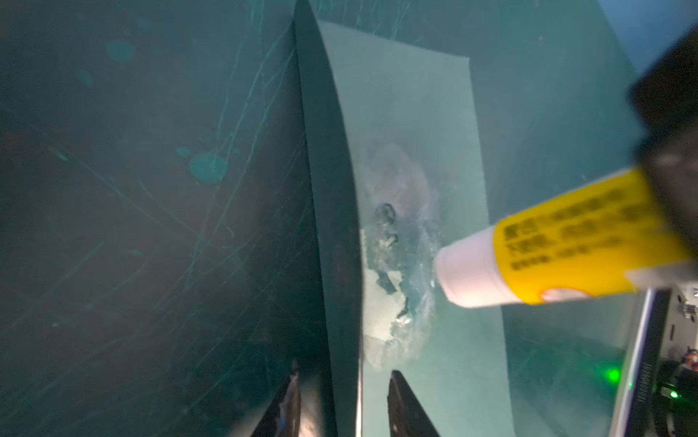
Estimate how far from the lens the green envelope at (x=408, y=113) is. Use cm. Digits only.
12.7
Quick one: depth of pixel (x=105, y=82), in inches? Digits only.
3.2
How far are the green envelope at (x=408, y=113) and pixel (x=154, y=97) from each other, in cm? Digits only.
11.0
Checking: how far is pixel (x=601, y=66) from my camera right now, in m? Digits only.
0.210
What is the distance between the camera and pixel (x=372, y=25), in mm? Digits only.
125
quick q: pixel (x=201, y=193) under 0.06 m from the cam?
No.
